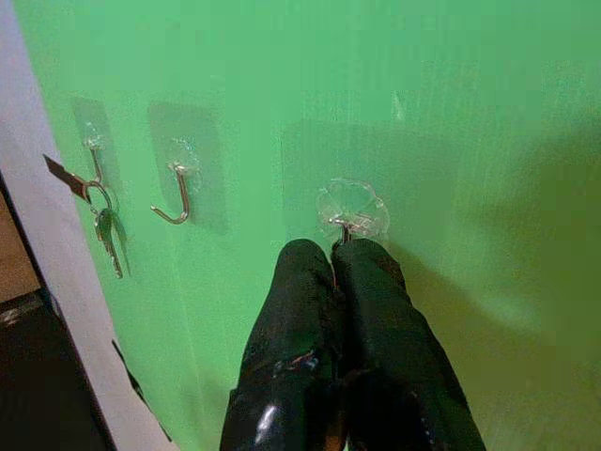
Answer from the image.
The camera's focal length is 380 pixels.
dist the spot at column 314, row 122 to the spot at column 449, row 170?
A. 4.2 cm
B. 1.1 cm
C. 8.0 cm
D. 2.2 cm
A
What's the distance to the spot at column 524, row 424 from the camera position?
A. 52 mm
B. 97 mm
B
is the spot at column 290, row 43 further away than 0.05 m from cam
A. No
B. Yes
B
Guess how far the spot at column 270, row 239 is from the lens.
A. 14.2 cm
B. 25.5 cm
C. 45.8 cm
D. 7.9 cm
A
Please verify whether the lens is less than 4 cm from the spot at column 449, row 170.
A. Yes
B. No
B
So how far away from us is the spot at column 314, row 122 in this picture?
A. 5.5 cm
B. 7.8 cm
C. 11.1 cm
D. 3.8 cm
C
